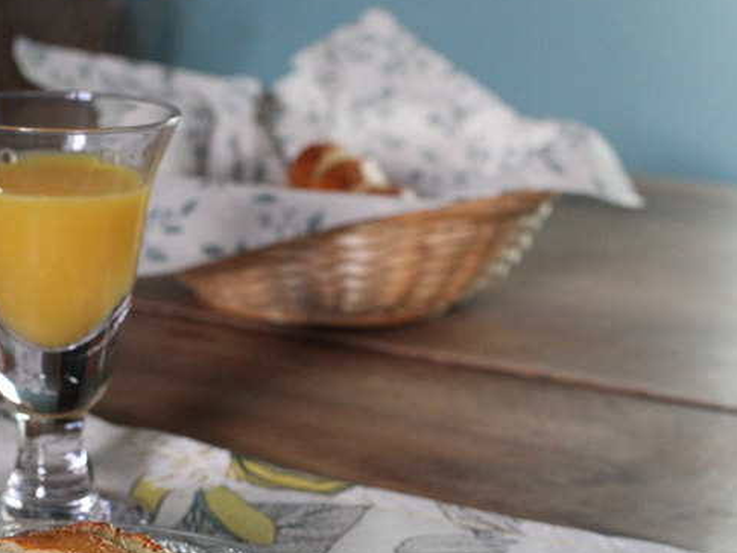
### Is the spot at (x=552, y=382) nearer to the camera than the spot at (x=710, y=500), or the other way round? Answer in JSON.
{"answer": "spot at (x=710, y=500)"}

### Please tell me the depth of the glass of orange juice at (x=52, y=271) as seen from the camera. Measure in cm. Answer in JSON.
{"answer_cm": 72.0}

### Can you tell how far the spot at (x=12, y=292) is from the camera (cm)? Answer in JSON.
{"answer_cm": 72.6}

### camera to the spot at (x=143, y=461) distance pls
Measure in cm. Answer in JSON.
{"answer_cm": 78.2}

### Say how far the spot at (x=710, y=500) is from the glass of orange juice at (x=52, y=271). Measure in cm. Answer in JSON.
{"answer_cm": 28.3}

